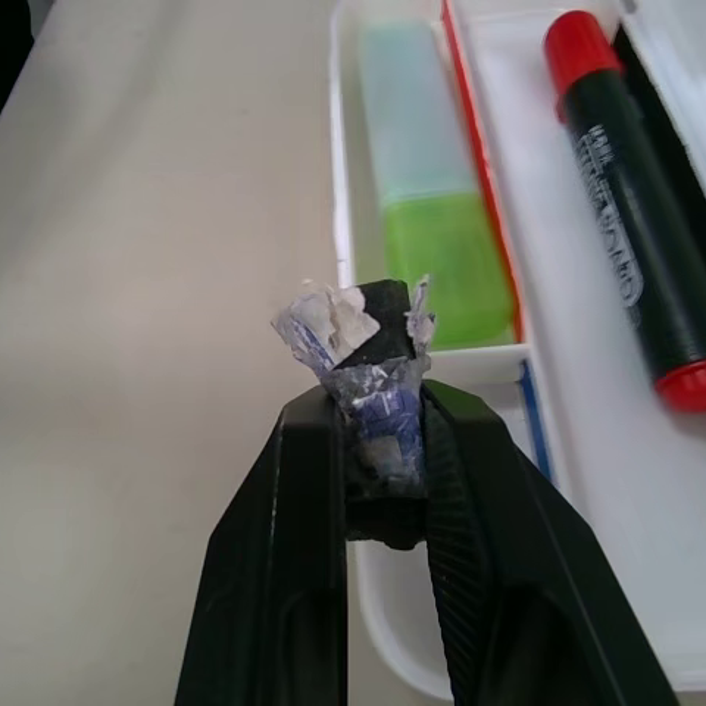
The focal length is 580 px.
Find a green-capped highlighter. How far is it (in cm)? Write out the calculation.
Pixel: (436, 227)
Edges: (378, 202), (473, 173)
Span in pixels = √((473 − 378)² + (202 − 173)²) = 99 px
Physical span ≈ 2.7 cm
Distance = focal length × physical span ÷ span in pixels = 580 × 2.7 ÷ 99 = 15.8 cm
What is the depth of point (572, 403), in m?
0.137
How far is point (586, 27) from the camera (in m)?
0.173
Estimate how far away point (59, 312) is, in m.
0.173
